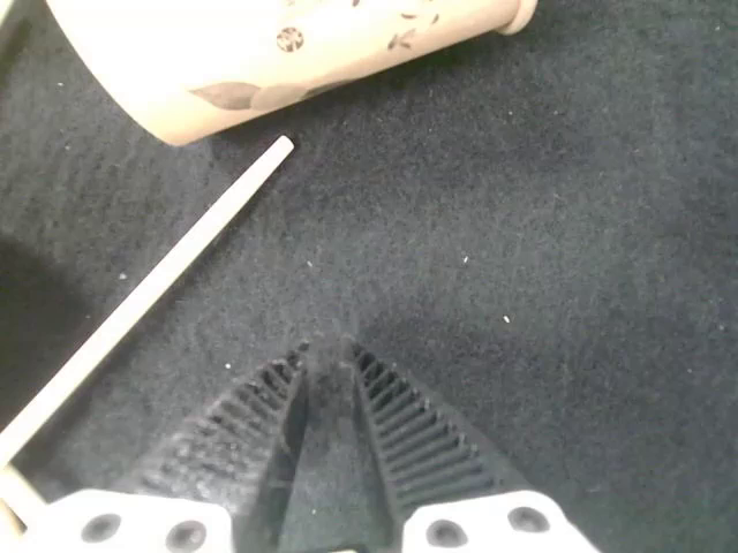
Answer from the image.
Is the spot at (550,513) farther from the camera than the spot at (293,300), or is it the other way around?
spot at (293,300)

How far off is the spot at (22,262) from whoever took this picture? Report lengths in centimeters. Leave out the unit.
15.3

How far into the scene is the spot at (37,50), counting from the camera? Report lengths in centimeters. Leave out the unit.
15.7

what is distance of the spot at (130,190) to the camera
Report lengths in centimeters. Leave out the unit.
15.2

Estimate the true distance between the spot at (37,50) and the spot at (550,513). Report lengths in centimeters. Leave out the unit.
18.0

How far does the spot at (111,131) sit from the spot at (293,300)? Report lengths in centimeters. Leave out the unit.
7.3

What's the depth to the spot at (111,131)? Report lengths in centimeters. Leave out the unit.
15.4

